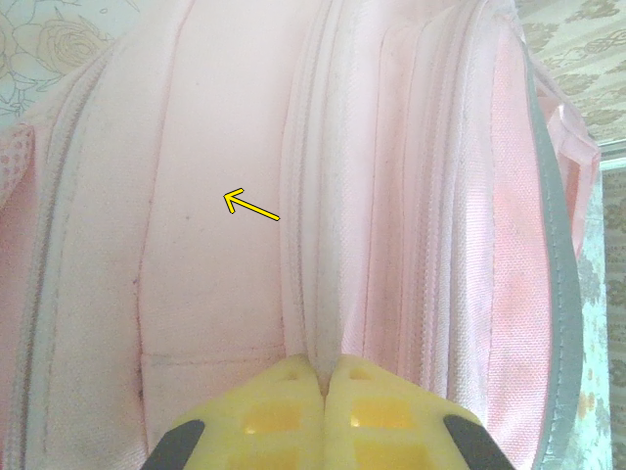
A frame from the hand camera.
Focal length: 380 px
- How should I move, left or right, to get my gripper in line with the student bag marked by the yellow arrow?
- left
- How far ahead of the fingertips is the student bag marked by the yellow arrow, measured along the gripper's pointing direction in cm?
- 1.7 cm
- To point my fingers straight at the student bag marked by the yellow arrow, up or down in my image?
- up
